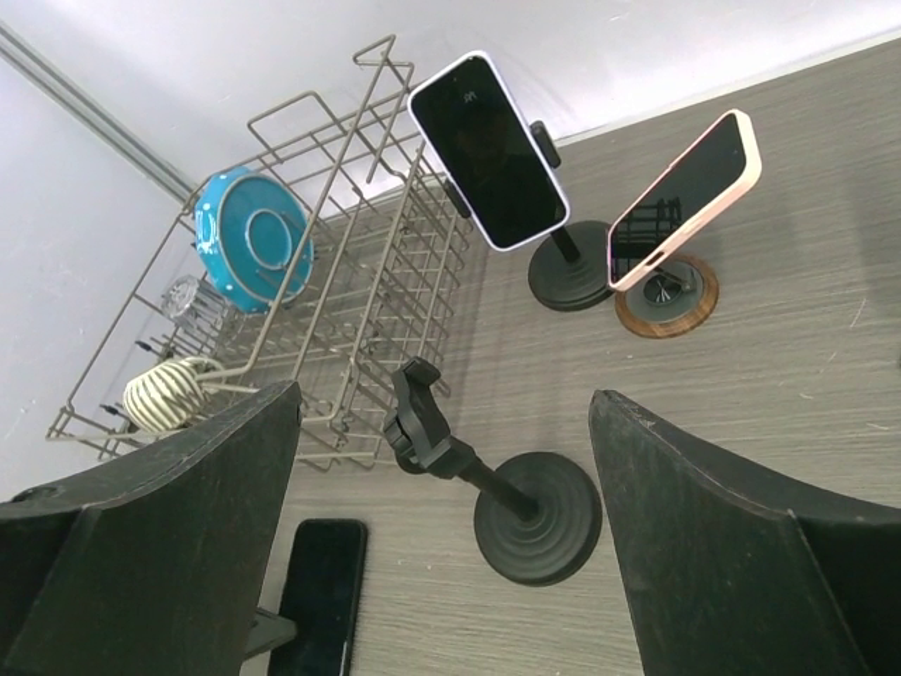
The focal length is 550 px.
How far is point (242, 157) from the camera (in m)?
0.88
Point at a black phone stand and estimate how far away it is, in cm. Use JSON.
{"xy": [568, 268], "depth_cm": 57.7}
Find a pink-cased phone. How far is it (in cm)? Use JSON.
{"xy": [729, 196], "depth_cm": 36.4}
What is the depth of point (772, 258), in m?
0.49
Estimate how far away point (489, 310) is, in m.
0.63
